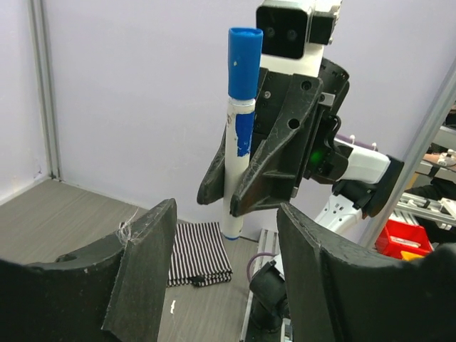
the blue cap at [244, 40] how wide
In centimeters, please. Answer: 1.5
How long is the blue cap at [244, 40] (centimeters)? Answer: 3.2
depth of the blue cap at [244, 40]
In centimeters, please. Answer: 12.1
